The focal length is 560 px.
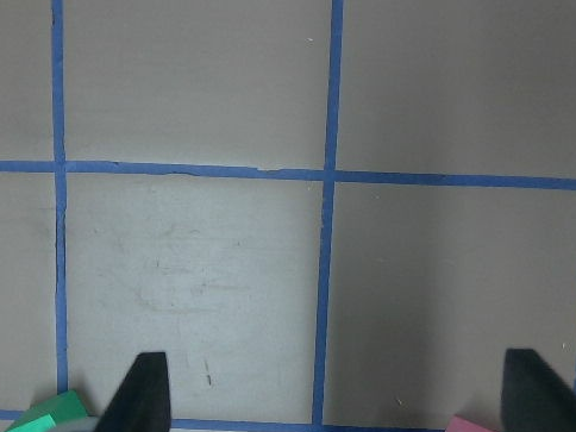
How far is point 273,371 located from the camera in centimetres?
51.3

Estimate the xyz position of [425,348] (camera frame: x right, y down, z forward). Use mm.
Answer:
(126, 121, 506)

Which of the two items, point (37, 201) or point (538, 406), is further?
point (37, 201)

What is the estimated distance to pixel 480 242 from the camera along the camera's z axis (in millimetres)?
493

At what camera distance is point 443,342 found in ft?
1.66

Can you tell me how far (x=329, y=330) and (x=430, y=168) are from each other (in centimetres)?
17.1

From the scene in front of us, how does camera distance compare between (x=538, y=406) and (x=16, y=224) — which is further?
(x=16, y=224)

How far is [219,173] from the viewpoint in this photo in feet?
1.62

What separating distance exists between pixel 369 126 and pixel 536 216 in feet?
0.55

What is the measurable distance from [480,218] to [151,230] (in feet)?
0.96

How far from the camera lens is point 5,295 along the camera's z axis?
512 millimetres

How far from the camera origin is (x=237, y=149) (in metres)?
0.49

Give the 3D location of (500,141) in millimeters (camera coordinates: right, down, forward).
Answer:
(184, -65, 482)

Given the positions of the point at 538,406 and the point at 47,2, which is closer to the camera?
the point at 538,406

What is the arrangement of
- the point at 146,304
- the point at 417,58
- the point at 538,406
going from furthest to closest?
the point at 146,304, the point at 417,58, the point at 538,406

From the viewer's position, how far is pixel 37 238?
505 mm

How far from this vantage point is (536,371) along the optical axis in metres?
0.13

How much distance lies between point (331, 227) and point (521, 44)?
0.736ft

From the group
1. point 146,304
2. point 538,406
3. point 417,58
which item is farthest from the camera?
point 146,304

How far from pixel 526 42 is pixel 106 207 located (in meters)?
0.39

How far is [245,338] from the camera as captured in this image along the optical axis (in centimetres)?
51.0

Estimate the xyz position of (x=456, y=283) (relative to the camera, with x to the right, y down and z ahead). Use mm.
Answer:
(151, 61, 498)

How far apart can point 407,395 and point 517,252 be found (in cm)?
16.4
